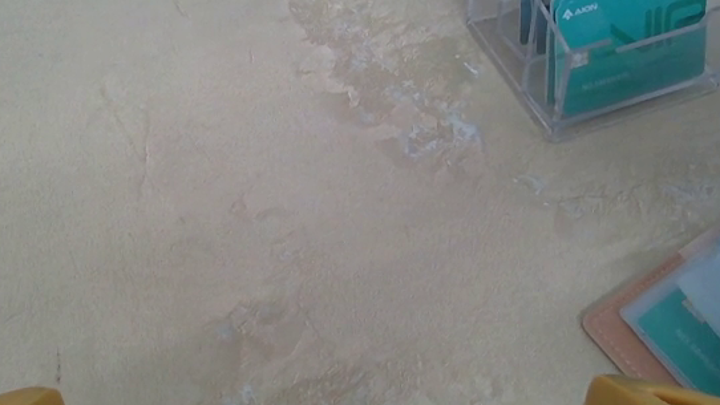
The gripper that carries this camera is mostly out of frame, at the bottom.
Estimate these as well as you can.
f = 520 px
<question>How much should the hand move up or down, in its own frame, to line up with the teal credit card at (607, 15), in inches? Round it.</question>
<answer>2 in up.</answer>
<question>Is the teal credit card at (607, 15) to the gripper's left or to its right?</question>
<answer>Right.</answer>
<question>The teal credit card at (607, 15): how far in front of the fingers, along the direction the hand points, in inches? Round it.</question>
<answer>8 in.</answer>
